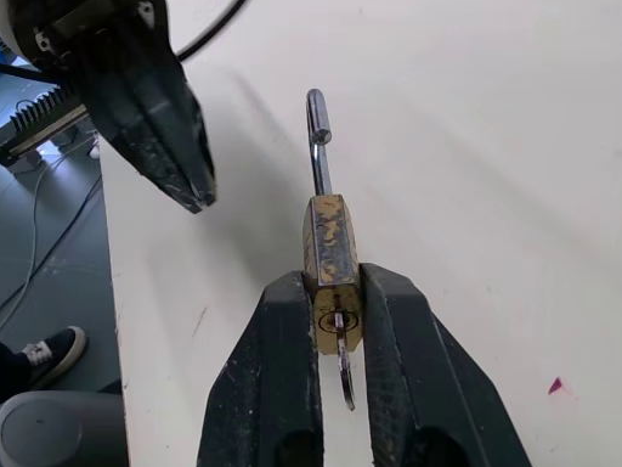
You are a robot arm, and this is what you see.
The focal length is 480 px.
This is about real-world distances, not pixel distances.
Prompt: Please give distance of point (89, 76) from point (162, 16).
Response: 3.5 centimeters

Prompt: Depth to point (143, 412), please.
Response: 20.7 centimeters

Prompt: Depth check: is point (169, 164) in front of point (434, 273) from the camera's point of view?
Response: yes

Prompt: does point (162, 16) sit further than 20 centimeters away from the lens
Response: no

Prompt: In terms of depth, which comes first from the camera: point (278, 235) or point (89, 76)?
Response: point (89, 76)

